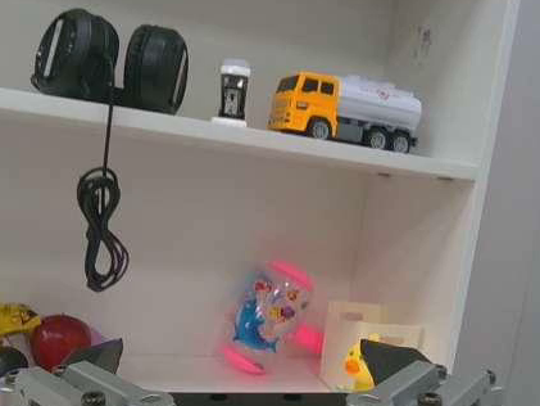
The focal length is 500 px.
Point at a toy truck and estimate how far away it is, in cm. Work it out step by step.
Pixel: (354, 108)
Endpoints: (275, 97), (418, 121)
Size in pixels = sqrt((418 - 275)^2 + (121 - 97)^2) = 145 px
Physical size: about 19.7 cm
Depth = focal length * physical size / size in pixels = 500 * 19.7 / 145 = 67.9 cm
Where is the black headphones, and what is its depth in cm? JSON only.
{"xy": [77, 53], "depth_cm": 49.2}
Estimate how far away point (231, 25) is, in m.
0.751
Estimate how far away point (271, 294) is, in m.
0.735
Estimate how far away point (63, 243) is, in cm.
72.7
